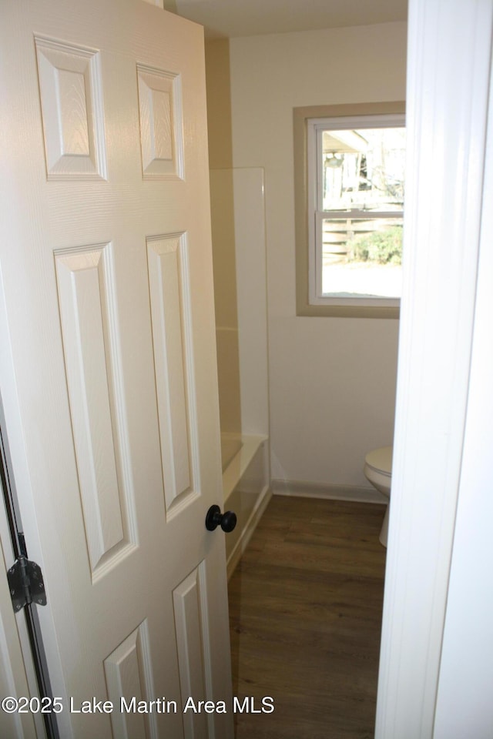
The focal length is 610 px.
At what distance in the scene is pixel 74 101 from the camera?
110 centimetres

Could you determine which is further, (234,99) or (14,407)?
(234,99)

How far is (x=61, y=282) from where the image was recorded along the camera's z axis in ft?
3.63

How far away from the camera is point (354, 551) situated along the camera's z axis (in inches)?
127

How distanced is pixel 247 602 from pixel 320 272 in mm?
1821

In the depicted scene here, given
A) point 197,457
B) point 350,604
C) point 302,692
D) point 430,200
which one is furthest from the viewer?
point 350,604

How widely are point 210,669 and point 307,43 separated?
2.92 m

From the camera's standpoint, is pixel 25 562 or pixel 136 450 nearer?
pixel 25 562

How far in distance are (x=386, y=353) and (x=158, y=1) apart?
235cm

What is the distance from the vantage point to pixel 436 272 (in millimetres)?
732

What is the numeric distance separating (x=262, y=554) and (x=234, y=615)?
49cm

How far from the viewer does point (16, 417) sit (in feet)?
3.43

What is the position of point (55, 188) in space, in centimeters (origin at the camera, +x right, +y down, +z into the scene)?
(-33, -31, 107)

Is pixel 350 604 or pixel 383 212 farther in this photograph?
pixel 383 212

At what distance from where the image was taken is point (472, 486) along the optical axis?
0.80 meters

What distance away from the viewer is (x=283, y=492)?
3832 mm

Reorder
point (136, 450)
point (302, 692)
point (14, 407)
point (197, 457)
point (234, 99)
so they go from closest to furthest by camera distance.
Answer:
1. point (14, 407)
2. point (136, 450)
3. point (197, 457)
4. point (302, 692)
5. point (234, 99)

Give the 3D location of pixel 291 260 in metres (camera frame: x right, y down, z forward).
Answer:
(0.25, -0.61, 3.46)

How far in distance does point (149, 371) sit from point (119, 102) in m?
0.56

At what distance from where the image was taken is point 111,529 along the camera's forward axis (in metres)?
1.30

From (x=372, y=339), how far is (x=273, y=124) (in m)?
1.28

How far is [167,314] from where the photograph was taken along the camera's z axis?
1.44 metres

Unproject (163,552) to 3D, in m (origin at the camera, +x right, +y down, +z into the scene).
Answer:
(-0.20, 0.45, 1.50)
